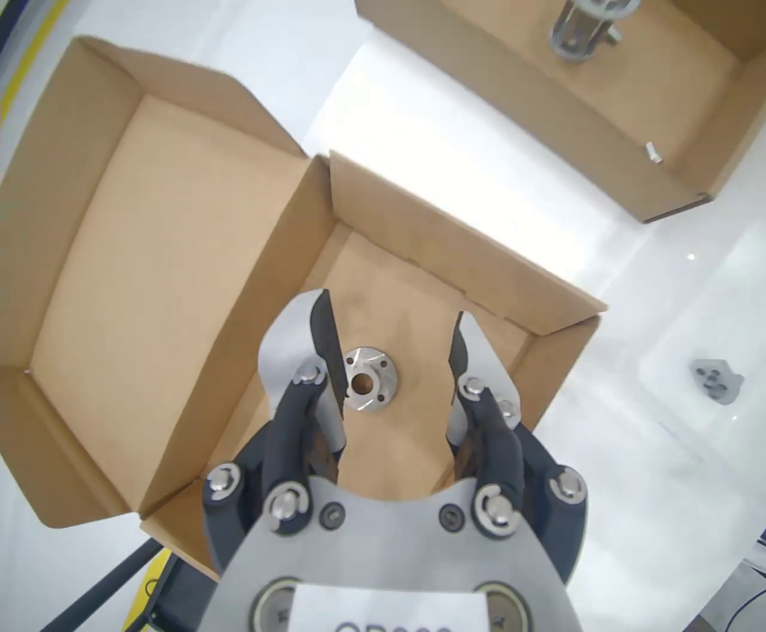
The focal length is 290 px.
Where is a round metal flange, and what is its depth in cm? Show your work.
Pixel: (371, 371)
Edges: (370, 347), (372, 410)
Span in the image = √((372 − 370)² + (410 − 347)²) = 63 px
Physical span ≈ 5.5 cm
Depth = focal length × physical span / span in the image = 290 × 5.5 / 63 = 25.3 cm
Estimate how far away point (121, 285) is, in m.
0.23
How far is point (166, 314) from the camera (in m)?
0.21
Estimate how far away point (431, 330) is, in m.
0.25
